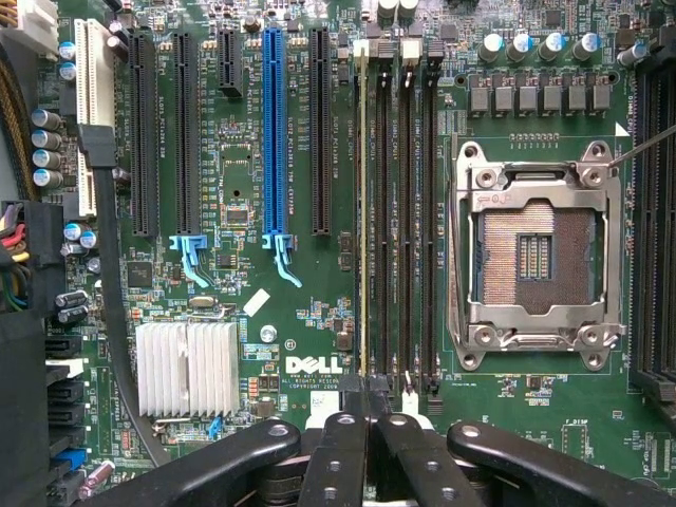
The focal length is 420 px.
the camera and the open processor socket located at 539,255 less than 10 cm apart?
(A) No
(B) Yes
A
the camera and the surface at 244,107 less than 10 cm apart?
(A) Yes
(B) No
B
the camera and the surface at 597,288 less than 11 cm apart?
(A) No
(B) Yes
A
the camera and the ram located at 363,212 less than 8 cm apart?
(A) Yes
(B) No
B
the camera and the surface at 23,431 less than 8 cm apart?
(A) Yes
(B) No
B
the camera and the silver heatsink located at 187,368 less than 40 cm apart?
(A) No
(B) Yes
B
